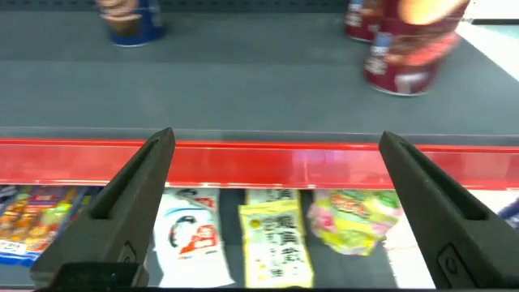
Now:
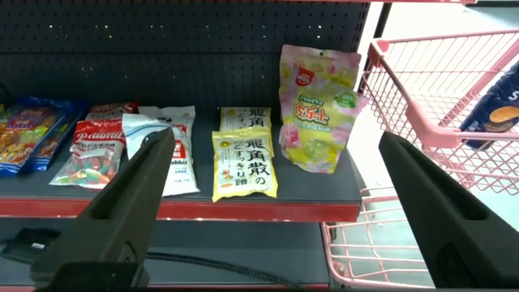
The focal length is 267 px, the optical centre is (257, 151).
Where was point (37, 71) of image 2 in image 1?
hidden
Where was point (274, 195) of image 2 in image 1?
[309, 287]
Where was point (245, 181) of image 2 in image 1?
[280, 272]
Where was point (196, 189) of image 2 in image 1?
[231, 280]
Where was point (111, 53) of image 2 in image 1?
hidden
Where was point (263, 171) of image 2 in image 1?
[297, 259]
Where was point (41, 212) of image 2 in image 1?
out of view
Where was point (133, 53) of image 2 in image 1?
hidden
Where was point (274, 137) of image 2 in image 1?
[304, 212]
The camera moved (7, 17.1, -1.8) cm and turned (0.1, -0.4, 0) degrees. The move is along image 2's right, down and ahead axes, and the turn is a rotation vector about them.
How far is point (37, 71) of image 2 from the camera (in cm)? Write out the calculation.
In image 1: hidden, so can't triangulate
Depth by eye ≈ 63.7 cm
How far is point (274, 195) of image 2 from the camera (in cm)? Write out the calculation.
In image 1: (309, 287)
Lens distortion: small
Without the rotation = (309, 287) rotated by (-0.1, 0.4, 0) degrees = (311, 288)
Shift in y = 288 - 195 = 93 px
Pixels from centre = 288 - 151 = 137 px
Depth = (focal length · move down - pixels from centre · move ahead) / shift = (267 · 17.1 - 137 · (-1.8)) / 93 = (4565.7 - (-246.6)) / 93 = 4812.3 / 93 = 51.7 cm
